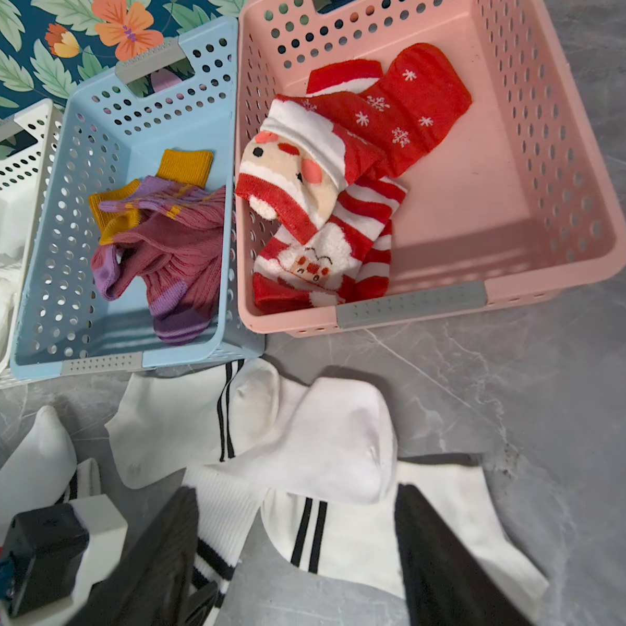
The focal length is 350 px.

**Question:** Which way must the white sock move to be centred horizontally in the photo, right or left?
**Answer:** right

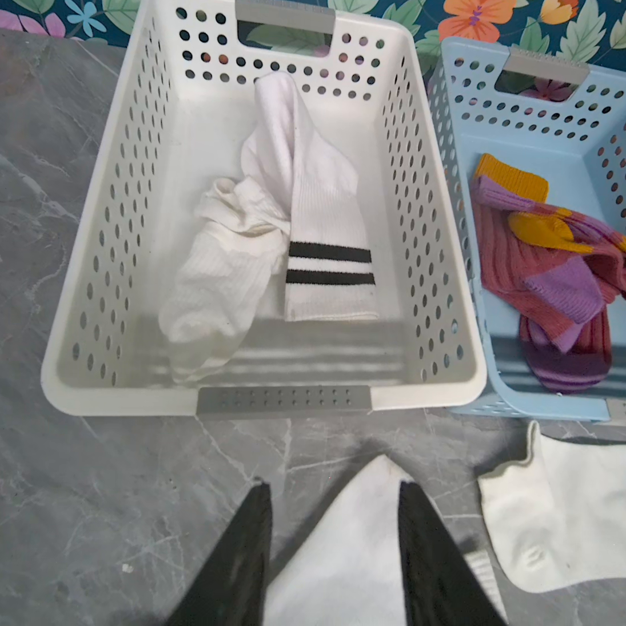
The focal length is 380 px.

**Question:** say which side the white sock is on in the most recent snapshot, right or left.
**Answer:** right

